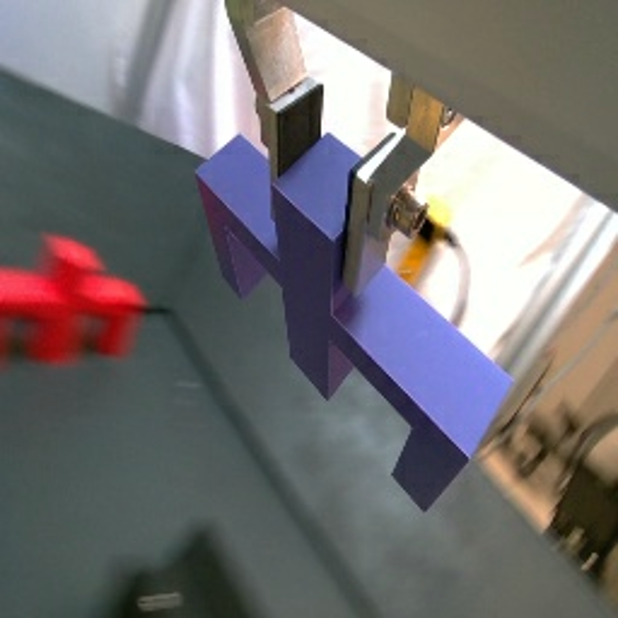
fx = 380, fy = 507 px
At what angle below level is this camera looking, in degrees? 19 degrees
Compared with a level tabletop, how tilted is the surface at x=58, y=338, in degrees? 88 degrees
